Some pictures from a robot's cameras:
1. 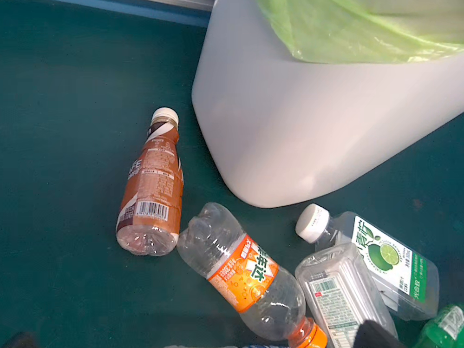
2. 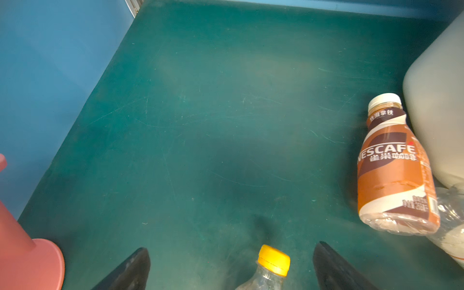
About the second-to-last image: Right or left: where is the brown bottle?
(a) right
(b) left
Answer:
b
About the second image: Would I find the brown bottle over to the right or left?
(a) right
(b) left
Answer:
a
